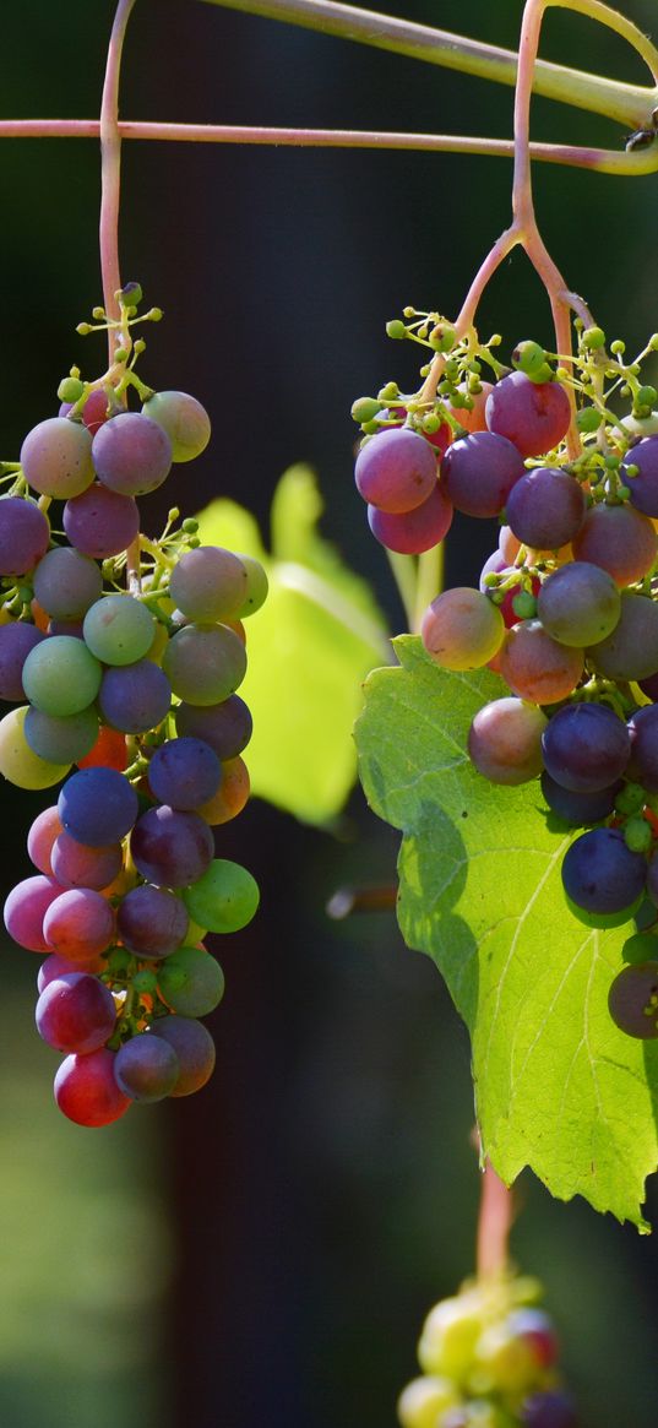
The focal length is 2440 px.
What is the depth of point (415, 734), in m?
0.390
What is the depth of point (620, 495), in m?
0.357
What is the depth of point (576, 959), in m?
0.395
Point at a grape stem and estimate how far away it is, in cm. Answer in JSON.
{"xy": [493, 1226], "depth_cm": 53.4}
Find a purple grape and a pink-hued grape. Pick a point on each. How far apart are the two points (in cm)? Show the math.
Purple grape: at (482, 473), depth ≈ 36.2 cm
Pink-hued grape: at (507, 742), depth ≈ 36.7 cm
Offset in the image plane ≈ 4.0 cm
Depth offset = 36.7 − 36.2 = 0.5 cm
Distance = √(offset in the image plane² + depth offset²) = √(4.0² + 0.5²) = 4.0 cm
